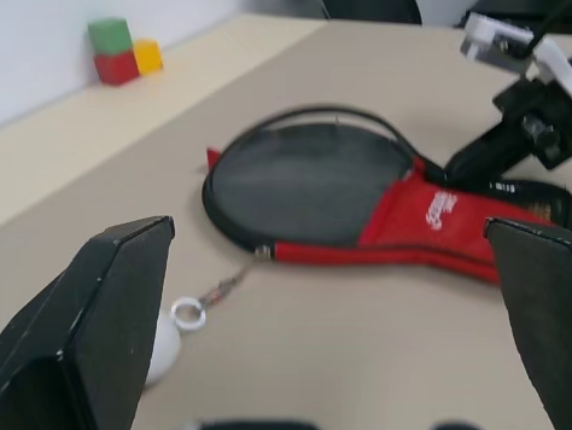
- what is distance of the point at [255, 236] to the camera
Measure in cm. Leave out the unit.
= 32.4
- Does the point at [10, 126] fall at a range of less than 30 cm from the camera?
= No
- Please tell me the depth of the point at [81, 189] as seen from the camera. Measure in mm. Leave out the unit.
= 418
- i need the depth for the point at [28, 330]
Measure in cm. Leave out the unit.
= 6.3
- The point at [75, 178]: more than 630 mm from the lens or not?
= No
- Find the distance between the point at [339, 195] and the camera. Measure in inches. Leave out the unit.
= 14.1
